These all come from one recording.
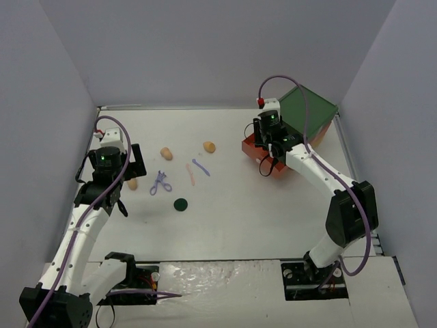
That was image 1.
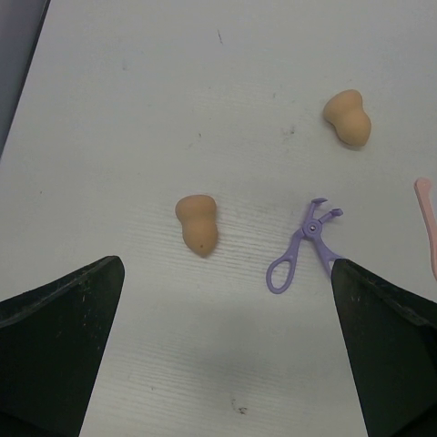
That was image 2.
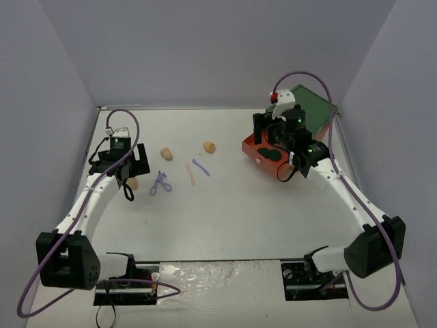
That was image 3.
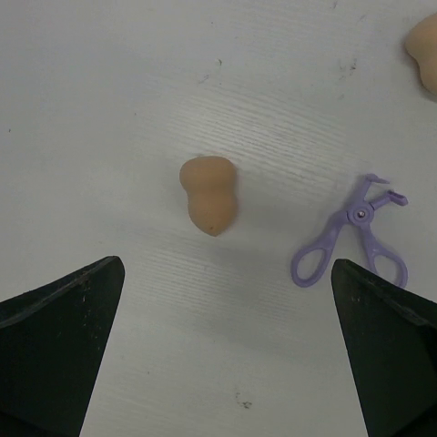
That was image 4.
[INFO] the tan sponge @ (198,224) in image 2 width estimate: 3 cm
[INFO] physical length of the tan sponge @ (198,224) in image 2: 6 cm
